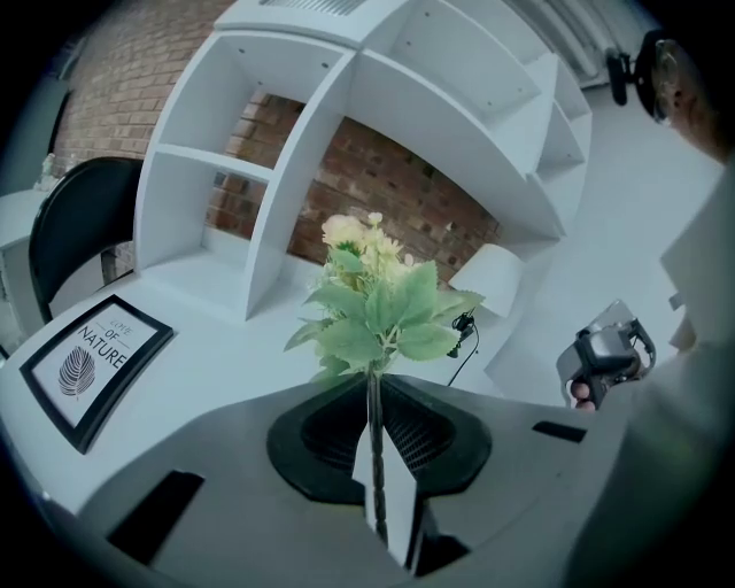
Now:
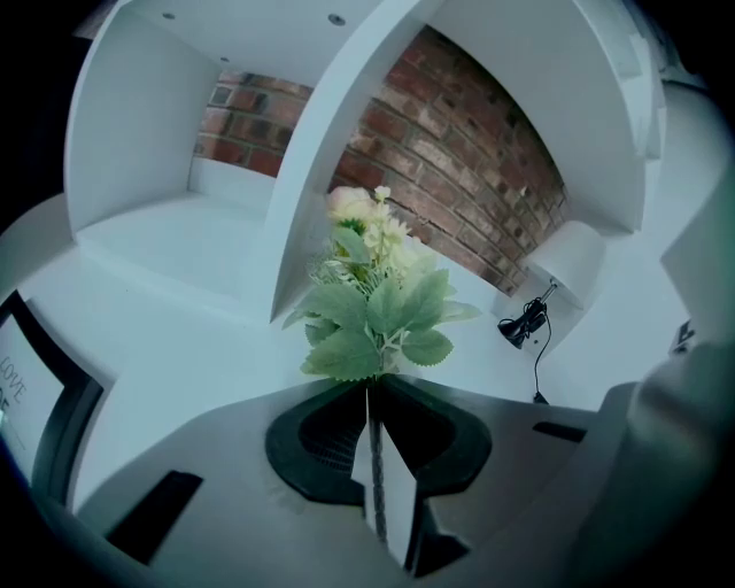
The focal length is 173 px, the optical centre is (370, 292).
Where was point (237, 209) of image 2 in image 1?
[233, 262]
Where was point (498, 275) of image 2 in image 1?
hidden
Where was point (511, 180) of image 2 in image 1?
[435, 220]
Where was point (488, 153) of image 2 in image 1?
[409, 204]
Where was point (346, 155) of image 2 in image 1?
[300, 223]
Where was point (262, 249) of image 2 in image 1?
[242, 290]
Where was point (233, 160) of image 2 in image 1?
[231, 226]
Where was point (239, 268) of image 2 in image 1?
[234, 297]
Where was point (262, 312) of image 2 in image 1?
[242, 316]
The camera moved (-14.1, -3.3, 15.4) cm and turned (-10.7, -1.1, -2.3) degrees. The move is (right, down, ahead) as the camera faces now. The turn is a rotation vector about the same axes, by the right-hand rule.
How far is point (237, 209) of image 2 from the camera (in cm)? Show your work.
Match in image 1: (233, 262)
Lens distortion: too large to triangulate
Depth ≈ 22.8 cm
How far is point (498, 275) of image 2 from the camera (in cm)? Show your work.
Match in image 1: hidden, so can't triangulate
Depth ≈ 54.7 cm
